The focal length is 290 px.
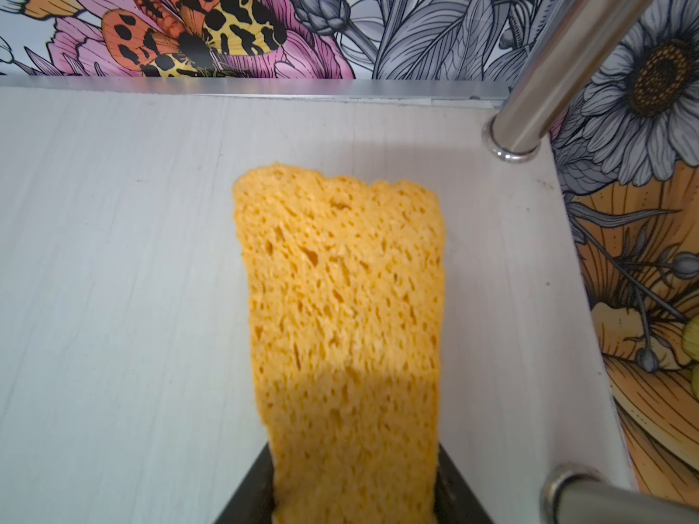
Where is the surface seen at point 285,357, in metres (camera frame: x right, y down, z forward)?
(-0.017, 0.023, 0.076)

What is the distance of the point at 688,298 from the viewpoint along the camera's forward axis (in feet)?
0.571

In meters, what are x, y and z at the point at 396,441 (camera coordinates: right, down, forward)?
(0.011, 0.041, 0.070)

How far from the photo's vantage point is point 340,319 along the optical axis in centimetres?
7.8

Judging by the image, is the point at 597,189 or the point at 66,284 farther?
the point at 597,189

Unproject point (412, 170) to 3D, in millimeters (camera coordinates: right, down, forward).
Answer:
(32, -43, 153)

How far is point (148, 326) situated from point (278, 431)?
8.5cm

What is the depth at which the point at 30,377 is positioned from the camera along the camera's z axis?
11.4 centimetres

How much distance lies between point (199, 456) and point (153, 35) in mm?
307

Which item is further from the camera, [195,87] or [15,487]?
[195,87]

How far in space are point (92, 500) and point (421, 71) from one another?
0.350m

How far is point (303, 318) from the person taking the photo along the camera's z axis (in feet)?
0.258

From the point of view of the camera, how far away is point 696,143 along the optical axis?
174 millimetres

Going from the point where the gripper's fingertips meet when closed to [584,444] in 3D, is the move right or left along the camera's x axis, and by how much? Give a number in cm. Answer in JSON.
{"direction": "right", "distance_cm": 9.0}

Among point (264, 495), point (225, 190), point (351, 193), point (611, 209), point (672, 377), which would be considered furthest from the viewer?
point (611, 209)

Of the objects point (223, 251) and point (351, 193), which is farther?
point (223, 251)

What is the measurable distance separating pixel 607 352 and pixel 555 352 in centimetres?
16.0

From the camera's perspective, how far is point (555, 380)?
0.383 ft

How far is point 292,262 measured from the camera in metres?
0.084

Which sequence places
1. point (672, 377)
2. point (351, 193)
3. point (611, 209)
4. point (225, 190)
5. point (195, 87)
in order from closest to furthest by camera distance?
1. point (351, 193)
2. point (225, 190)
3. point (672, 377)
4. point (611, 209)
5. point (195, 87)

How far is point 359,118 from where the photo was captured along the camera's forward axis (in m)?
0.165

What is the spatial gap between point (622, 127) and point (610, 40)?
0.511 ft

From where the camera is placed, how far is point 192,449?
10.6 cm

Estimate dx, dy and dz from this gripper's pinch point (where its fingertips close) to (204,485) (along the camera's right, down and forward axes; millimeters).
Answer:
(-52, 19, 10)

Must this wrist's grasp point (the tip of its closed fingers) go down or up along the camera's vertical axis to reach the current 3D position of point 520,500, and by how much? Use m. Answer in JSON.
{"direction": "down", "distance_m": 0.026}

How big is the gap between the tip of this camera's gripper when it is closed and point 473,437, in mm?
51

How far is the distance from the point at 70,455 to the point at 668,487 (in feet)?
1.062
